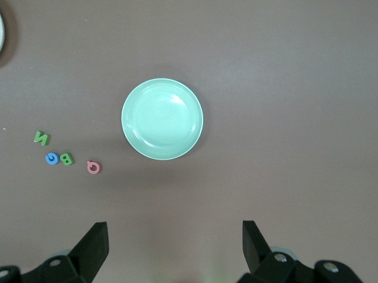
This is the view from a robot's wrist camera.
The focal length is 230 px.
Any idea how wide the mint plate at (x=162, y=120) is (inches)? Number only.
7.8
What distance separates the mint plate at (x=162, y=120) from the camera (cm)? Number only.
57.3
